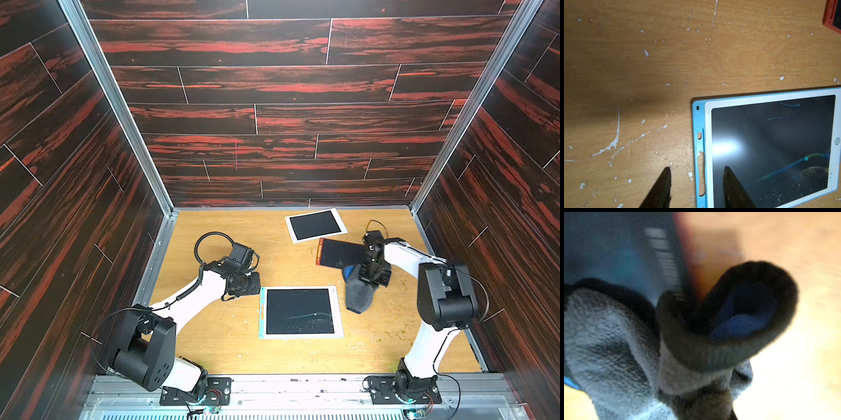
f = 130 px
What side-to-side motion aligns the claw with the red-framed tablet at [835, 20]?
[a] 22.5 cm right
[b] 22.5 cm left
[a] 22.5 cm right
how much further forward from the jaw tips to the red-framed tablet at [835, 20]
[a] 17.5 cm
[b] 27.9 cm
[a] 17.5 cm
To aim straight at the red-framed tablet at [835, 20], how far up or down in the tool frame should the gripper travel?
[a] 9.7 cm up
[b] 9.7 cm down
[a] 9.7 cm up
